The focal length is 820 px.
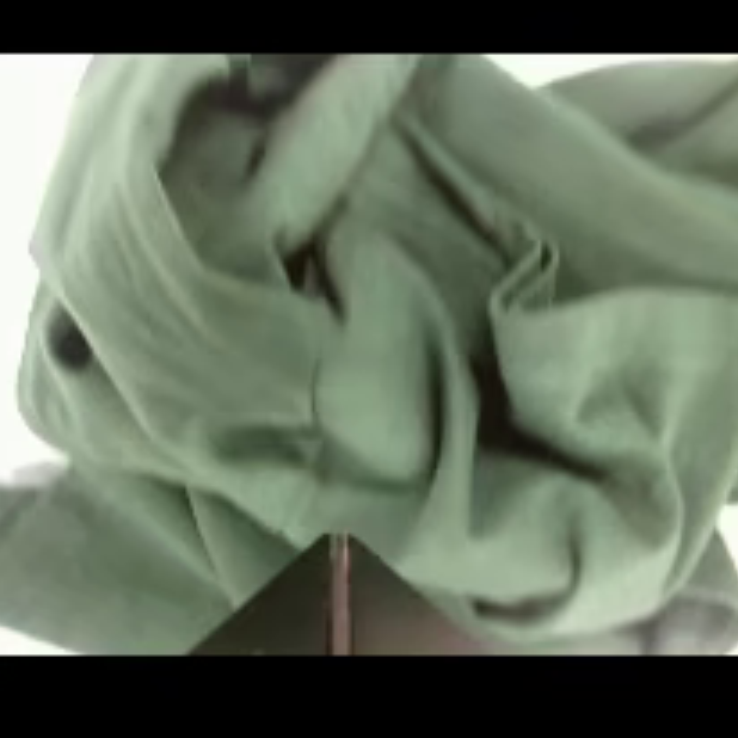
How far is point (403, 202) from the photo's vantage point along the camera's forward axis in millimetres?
225

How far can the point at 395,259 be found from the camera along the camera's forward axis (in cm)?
21.9

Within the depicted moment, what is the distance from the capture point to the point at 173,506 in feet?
0.96

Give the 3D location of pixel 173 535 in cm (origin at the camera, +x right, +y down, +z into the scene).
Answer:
(-7.2, 6.1, 29.6)

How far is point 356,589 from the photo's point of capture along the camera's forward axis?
160mm

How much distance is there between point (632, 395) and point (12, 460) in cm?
21.6

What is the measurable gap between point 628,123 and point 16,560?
264mm

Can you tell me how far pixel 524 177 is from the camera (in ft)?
0.74

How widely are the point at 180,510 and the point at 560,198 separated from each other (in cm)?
16.9

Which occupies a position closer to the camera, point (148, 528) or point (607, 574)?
point (607, 574)

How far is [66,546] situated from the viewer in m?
0.30

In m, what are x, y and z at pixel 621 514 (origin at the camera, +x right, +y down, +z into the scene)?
(0.065, 0.038, 0.214)

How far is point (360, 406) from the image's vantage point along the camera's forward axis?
21.7 cm

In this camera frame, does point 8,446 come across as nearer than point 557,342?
No

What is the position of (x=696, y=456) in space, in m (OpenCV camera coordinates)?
(0.086, 0.023, 0.221)

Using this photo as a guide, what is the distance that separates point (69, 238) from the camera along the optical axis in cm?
20.9

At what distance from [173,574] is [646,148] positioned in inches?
8.65

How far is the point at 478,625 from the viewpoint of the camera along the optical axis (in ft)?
0.77

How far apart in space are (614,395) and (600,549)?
4.0cm

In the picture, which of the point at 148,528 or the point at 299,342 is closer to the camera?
the point at 299,342

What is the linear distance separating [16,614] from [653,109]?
0.944ft
